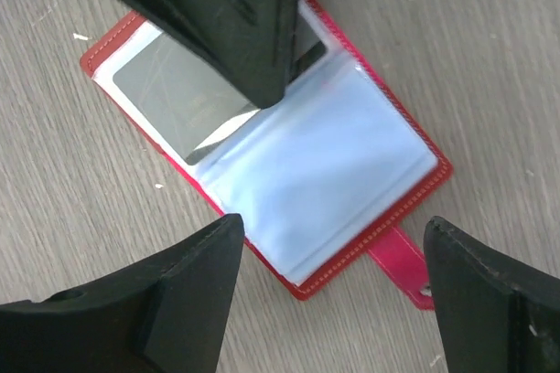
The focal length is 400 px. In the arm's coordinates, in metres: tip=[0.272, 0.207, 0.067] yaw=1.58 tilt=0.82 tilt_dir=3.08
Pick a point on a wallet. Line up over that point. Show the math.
Wallet: pixel (322, 163)
Spot straight below the gripper: (324, 209)
Error right in the image ≈ -0.001 m
Error up in the image ≈ 0.023 m
Image right, in the arm's axes = (cos(yaw), sin(yaw)) = (cos(1.58), sin(1.58)) = (-0.009, 1.000)
Image up, in the arm's axes = (-sin(yaw), cos(yaw)) = (-1.000, -0.009)
Move = error right × image right + error up × image up = -0.001 × (-0.009, 1.000) + 0.023 × (-1.000, -0.009) = (-0.023, -0.001) m
New position = tip + move = (0.272, 0.207) + (-0.023, -0.001) = (0.249, 0.206) m
Distance to move = √((-0.023)² + (-0.001)²) = 0.023 m
Lined up before moving (within 0.02 m)? 0.023 ≥ 0.02, so no
